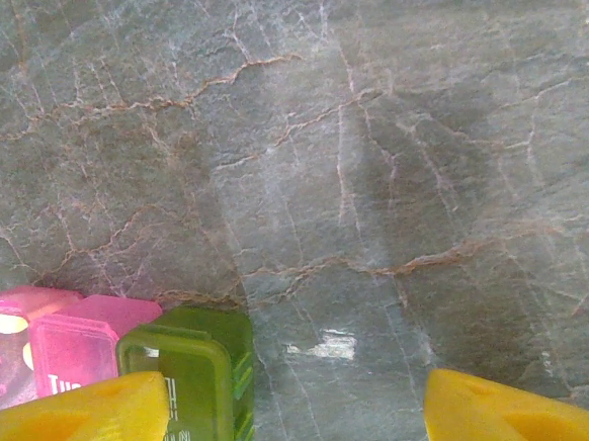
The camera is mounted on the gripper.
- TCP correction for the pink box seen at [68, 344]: 59 mm left and 4 mm up.
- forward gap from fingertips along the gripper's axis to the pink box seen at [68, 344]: 11 mm.
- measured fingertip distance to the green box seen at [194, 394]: 24 mm.
